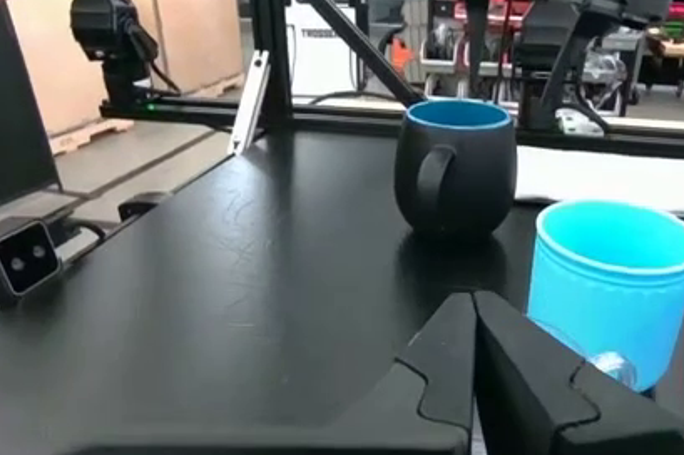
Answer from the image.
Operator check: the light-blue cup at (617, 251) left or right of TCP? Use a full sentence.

Measured against the claw, the light-blue cup at (617, 251) lies right.

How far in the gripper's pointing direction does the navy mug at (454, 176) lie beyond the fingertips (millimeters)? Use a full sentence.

The approach depth from the fingertips to the navy mug at (454, 176) is about 305 millimeters.

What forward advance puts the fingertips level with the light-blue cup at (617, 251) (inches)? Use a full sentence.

The fingertips would draw level with the light-blue cup at (617, 251) after a forward move of 8.1 inches.

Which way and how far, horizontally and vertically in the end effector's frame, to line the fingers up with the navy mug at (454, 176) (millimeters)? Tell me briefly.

Move 18 millimeters to the right and 58 millimeters down.

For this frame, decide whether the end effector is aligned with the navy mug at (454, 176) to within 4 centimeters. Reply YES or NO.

NO

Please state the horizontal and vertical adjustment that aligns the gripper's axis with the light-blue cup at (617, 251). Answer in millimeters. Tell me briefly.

It's 112 millimeters to the right and 77 millimeters down.

